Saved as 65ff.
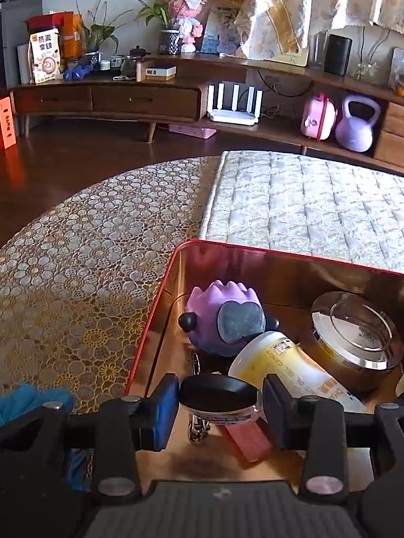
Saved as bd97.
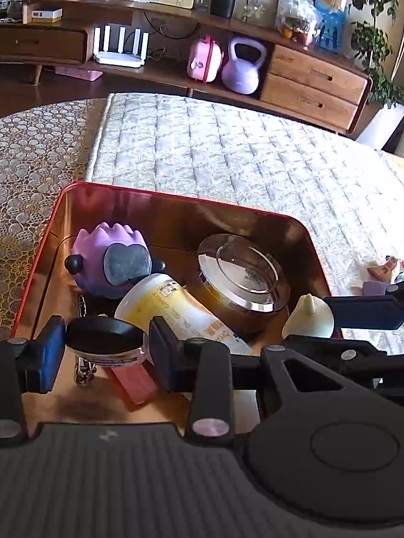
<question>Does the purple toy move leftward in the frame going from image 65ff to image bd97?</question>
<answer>yes</answer>
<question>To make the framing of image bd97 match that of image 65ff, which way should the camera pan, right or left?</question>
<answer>left</answer>
